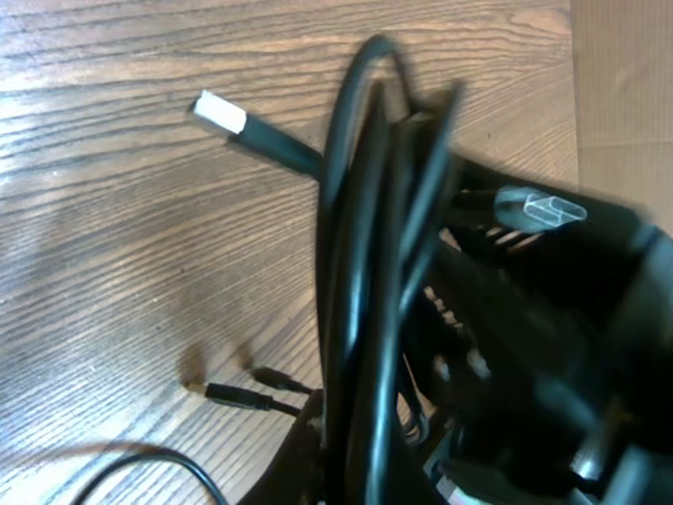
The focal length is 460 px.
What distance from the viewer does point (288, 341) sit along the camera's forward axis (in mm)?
313

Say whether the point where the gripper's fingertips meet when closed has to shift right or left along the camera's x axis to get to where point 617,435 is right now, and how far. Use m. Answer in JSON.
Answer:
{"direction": "right", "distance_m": 0.068}

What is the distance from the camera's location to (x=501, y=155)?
0.547 m

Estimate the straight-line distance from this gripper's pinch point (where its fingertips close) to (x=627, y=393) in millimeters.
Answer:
75

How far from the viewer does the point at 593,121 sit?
741 millimetres

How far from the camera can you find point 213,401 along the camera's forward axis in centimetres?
27.3

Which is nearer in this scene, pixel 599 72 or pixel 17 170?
pixel 17 170

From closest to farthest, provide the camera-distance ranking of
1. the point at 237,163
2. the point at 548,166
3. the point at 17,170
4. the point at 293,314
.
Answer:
the point at 17,170
the point at 237,163
the point at 293,314
the point at 548,166

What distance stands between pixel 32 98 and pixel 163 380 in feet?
0.485

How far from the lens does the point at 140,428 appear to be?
0.241m

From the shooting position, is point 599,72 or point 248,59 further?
point 599,72

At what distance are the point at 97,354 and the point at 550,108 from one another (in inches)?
26.36

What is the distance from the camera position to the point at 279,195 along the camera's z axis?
0.978ft

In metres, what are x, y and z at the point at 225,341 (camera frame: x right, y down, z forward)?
(-0.067, 0.053, 0.276)

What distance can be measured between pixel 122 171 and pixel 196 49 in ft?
0.261

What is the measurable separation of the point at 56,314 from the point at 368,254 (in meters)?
0.186

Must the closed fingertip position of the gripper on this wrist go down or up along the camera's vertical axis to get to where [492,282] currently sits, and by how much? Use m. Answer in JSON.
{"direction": "up", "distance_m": 0.026}

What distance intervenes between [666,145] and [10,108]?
827 mm

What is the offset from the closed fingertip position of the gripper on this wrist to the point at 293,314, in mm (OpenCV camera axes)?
(-32, 9, 220)

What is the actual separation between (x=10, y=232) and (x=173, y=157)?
8.2cm

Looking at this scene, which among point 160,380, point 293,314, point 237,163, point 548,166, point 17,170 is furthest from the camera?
point 548,166

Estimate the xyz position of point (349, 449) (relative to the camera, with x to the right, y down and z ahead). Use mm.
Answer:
(2, 30, 70)

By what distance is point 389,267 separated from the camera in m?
0.079

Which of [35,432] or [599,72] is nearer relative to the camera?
[35,432]

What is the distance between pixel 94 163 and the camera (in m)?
0.216

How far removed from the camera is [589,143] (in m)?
0.758

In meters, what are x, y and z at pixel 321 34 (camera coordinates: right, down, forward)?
(-0.010, -0.151, 0.315)
